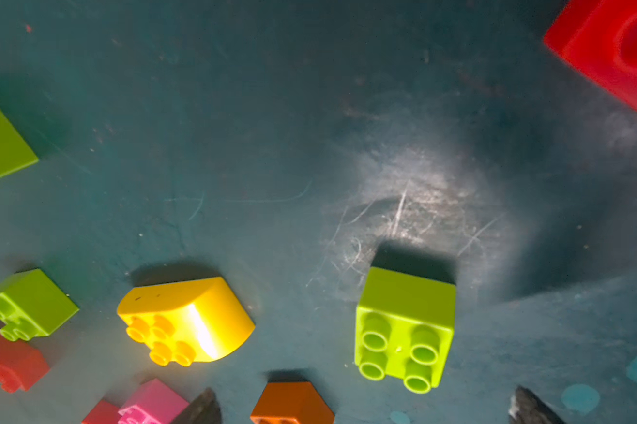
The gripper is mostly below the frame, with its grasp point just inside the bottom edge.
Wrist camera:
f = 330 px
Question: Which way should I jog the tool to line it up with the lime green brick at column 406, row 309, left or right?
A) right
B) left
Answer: A

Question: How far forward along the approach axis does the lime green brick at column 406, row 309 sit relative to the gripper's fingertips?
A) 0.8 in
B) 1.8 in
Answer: A

